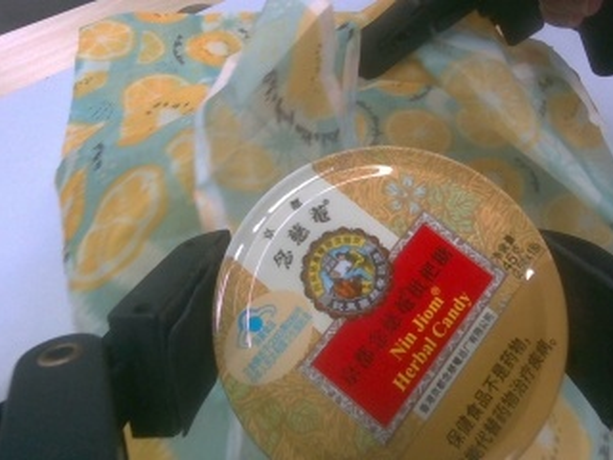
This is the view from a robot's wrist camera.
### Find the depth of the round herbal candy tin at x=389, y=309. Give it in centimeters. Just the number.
6.7

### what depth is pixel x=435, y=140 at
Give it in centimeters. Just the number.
30.6

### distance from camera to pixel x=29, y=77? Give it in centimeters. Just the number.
33.8

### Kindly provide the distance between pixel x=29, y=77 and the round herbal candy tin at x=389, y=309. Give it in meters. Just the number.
0.378

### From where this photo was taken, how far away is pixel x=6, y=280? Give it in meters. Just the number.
0.235

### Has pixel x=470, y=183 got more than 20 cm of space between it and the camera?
No

